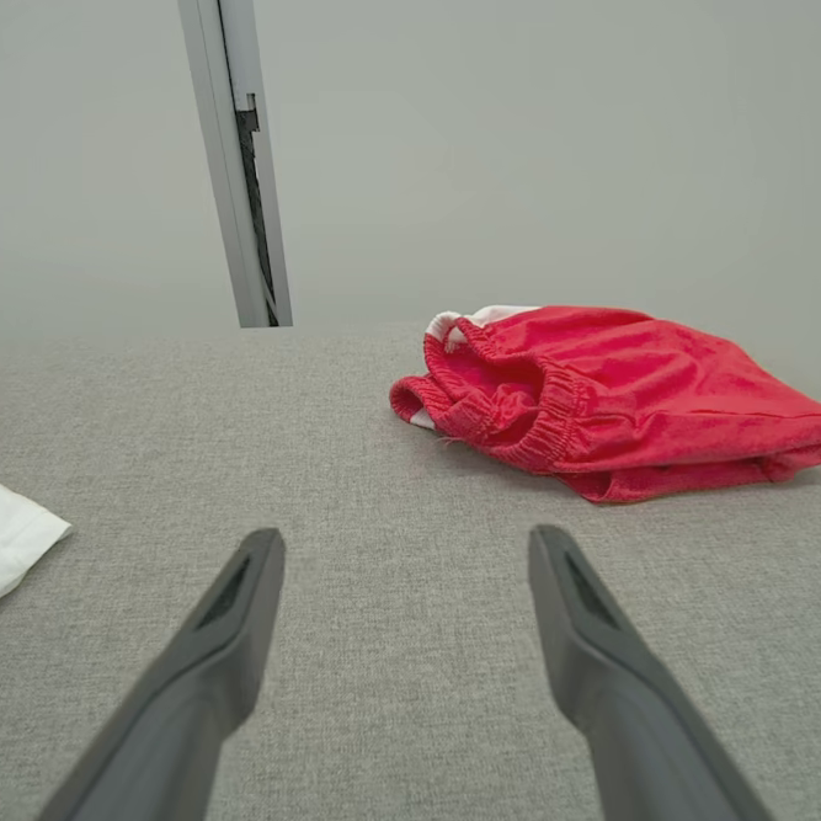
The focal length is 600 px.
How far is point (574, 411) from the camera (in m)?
0.25
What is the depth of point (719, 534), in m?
0.25
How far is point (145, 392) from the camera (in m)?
0.33
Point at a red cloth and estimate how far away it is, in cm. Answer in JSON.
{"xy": [597, 395], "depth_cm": 25.2}
